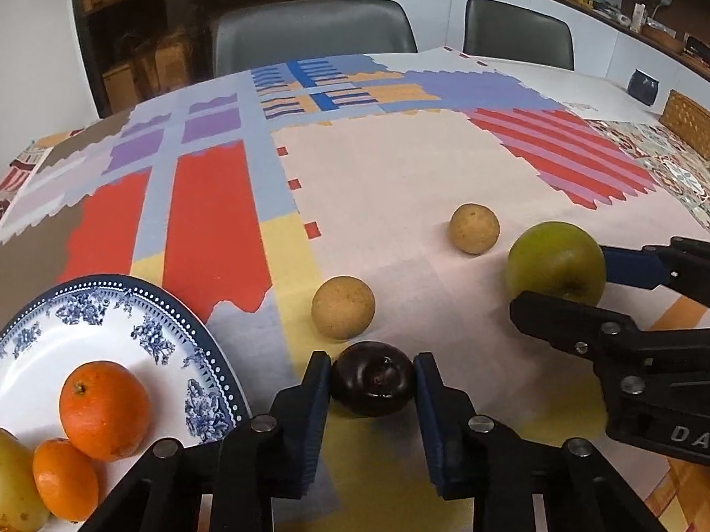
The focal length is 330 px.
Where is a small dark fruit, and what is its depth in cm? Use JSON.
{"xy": [370, 377], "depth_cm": 10.6}
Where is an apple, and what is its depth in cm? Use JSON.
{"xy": [554, 259], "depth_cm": 12.1}
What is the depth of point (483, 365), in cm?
13.5
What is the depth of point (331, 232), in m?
0.183
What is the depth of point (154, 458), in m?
0.060
